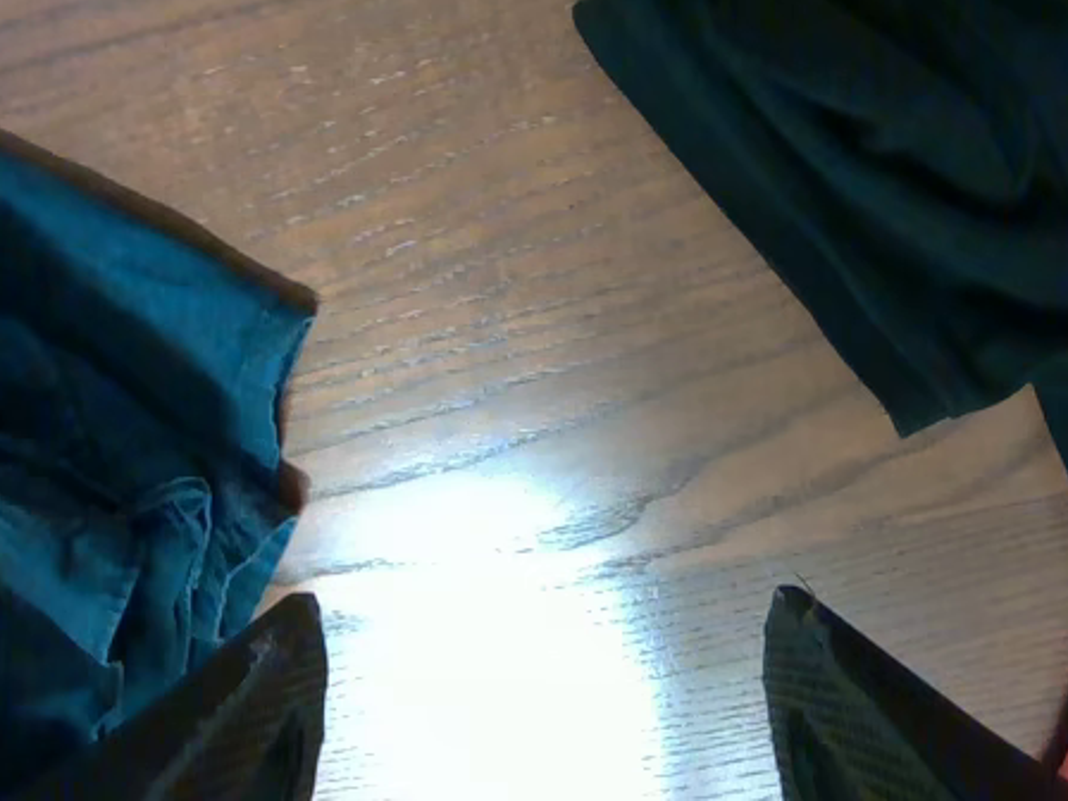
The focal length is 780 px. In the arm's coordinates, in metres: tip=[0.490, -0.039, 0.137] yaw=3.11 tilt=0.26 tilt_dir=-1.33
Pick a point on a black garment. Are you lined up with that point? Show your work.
Black garment: at (966, 118)
Spot straight below the gripper: (575, 397)
Gap right in the picture ≈ 0.100 m
Gap up in the picture ≈ 0.079 m
Picture right, in the arm's axes = (cos(yaw), sin(yaw)) = (cos(3.11), sin(3.11)) = (-1.000, 0.032)
Picture up, in the arm's axes = (-sin(yaw), cos(yaw)) = (-0.032, -1.000)
Move = gap right · picture right + gap up · picture up = 0.100 · (-1.000, 0.032) + 0.079 · (-0.032, -1.000) = (-0.103, -0.076) m
Target = tip + move = (0.490, -0.039) + (-0.103, -0.076) = (0.387, -0.115) m
Distance to move = √((-0.103)² + (-0.076)²) = 0.128 m
Lined up (within 0.02 m)? 0.128 ≥ 0.02, so no
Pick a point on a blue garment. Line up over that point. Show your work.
Blue garment: at (39, 361)
Spot straight below the gripper: (575, 397)
Gap right in the picture ≈ -0.167 m
Gap up in the picture ≈ 0.010 m
Picture right, in the arm's axes = (cos(yaw), sin(yaw)) = (cos(3.11), sin(3.11)) = (-1.000, 0.032)
Picture up, in the arm's axes = (-sin(yaw), cos(yaw)) = (-0.032, -1.000)
Move = gap right · picture right + gap up · picture up = -0.167 · (-1.000, 0.032) + 0.010 · (-0.032, -1.000) = (0.167, -0.015) m
Target = tip + move = (0.490, -0.039) + (0.167, -0.015) = (0.657, -0.054) m
Distance to move = √(0.167² + (-0.015)²) = 0.168 m
Lined up before moving (within 0.02 m)? 0.168 ≥ 0.02, so no
